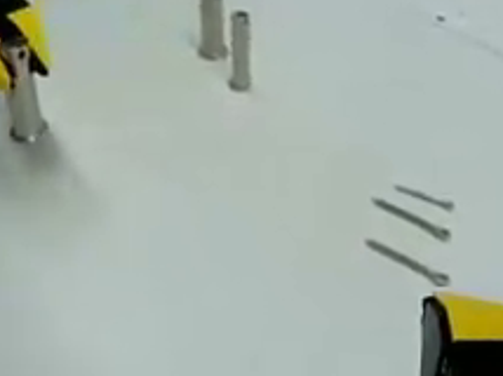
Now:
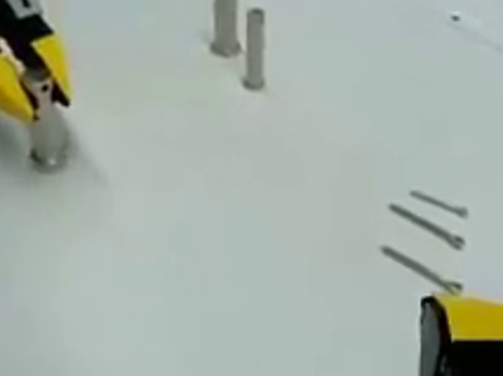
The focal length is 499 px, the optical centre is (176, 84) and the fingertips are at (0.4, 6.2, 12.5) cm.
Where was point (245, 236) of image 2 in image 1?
[231, 233]
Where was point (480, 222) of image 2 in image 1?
[467, 217]
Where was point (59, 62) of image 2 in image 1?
[37, 31]
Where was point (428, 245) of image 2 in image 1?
[413, 237]
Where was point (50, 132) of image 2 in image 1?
[27, 104]
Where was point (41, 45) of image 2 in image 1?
[17, 16]
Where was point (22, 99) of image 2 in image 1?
out of view
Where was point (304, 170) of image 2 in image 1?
[289, 168]
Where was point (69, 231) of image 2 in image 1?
[60, 231]
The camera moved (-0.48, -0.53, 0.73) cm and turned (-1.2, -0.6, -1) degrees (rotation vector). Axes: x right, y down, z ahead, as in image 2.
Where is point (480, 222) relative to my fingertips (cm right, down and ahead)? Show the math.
In image 1: (467, 217)
Lens distortion: too large to triangulate
Depth ≈ 25.4 cm
Right of the camera ≈ 18.4 cm
Down from the camera ≈ 8.3 cm
From the fingertips = (right, down, depth) - fingertips = (18.4, 8.3, 25.4) - (0.4, 6.2, 12.5) = (18.0, 2.1, 12.9) cm
Is that point where the fingertips would close? no
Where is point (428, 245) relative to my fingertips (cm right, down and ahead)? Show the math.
In image 1: (413, 237)
Lens distortion: too large to triangulate
Depth ≈ 24.7 cm
Right of the camera ≈ 14.3 cm
Down from the camera ≈ 9.1 cm
From the fingertips = (right, down, depth) - fingertips = (14.3, 9.1, 24.7) - (0.4, 6.2, 12.5) = (13.9, 2.9, 12.2) cm
Is that point where the fingertips would close? no
